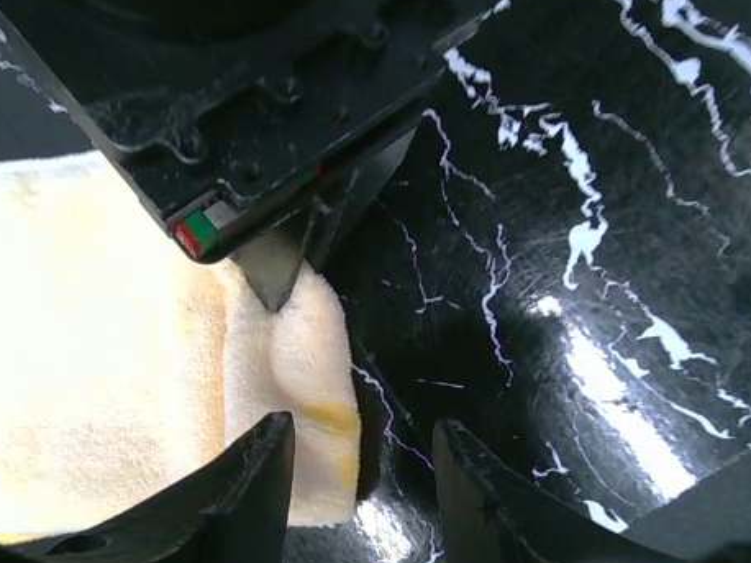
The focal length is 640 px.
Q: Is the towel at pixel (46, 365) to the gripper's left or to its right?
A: left
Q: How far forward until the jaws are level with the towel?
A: 5.3 centimetres
